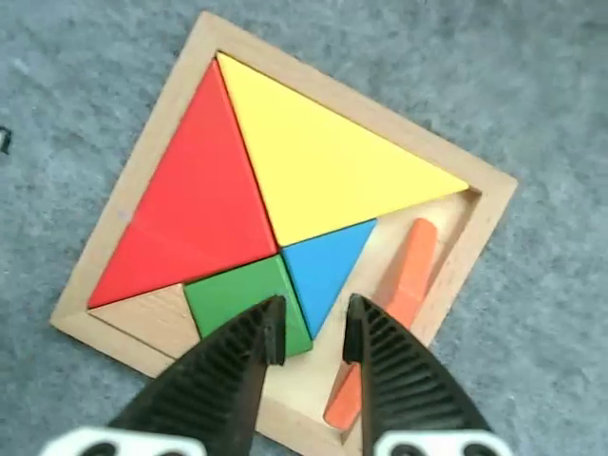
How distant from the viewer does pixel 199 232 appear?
14.7 centimetres

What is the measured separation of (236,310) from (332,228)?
4.4cm

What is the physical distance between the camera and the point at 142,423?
7.8 cm

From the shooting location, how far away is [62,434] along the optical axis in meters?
0.16

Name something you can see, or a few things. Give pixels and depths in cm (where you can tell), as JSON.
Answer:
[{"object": "blue triangle", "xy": [322, 266], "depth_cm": 14.8}, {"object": "yellow triangle", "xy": [322, 161], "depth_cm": 14.6}, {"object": "square wooden tray", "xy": [139, 169], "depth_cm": 14.6}, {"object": "red triangle", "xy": [190, 209], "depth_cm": 14.7}, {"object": "green square", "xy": [243, 300]}]

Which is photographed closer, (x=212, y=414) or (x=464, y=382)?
(x=212, y=414)

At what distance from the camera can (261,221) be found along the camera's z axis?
0.15 metres

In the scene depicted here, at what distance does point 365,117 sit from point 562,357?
0.376ft

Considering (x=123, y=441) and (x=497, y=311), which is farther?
(x=497, y=311)

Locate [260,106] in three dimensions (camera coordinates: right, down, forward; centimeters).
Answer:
(-1.8, -4.1, 14.5)

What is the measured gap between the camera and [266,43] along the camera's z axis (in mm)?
145

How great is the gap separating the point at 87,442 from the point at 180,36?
0.435 ft

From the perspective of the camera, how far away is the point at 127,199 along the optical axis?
14.7 cm

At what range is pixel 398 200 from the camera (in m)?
0.15

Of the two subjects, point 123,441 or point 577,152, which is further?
point 577,152

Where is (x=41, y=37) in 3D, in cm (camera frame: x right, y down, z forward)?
(-9.8, -6.8, 15.2)

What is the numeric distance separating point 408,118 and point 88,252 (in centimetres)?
12.1

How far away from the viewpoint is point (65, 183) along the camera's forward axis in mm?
155
